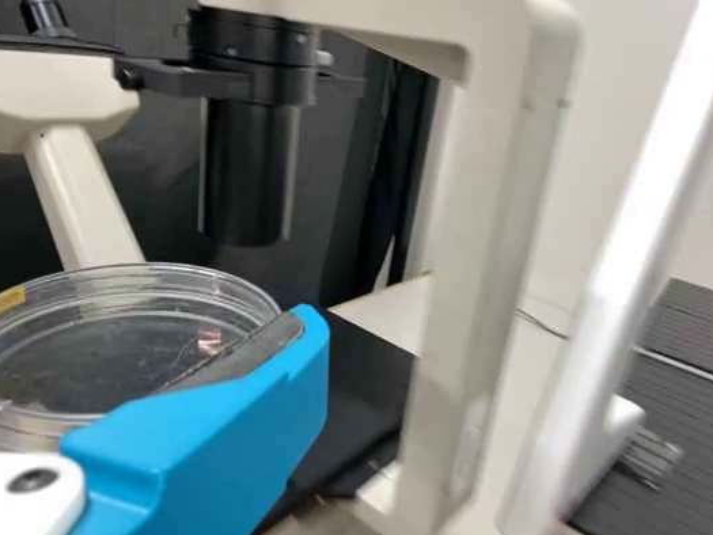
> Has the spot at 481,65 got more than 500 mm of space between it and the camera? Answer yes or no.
no
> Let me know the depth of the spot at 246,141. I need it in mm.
285 mm
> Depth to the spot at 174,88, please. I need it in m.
0.240 m
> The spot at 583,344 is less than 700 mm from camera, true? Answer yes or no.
yes
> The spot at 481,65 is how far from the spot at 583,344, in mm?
137 mm
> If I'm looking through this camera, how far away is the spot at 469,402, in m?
0.252 m
